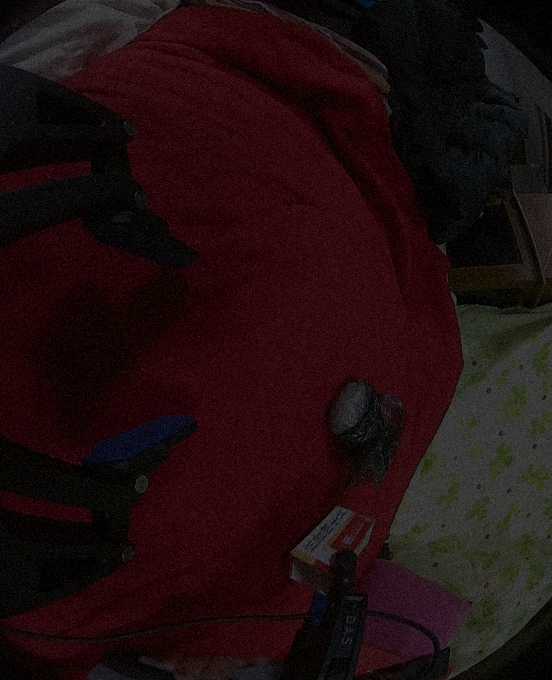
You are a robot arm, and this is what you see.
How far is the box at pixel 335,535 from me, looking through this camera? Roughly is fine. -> approx. 7 inches
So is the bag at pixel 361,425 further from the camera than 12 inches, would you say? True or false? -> false
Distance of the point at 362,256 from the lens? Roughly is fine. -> approx. 11 inches
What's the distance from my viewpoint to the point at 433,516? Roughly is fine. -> approx. 22 inches
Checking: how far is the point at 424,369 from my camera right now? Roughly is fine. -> approx. 18 inches
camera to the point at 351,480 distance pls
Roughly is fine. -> approx. 8 inches
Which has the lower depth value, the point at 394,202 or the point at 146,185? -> the point at 146,185
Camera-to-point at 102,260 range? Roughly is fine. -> approx. 4 inches
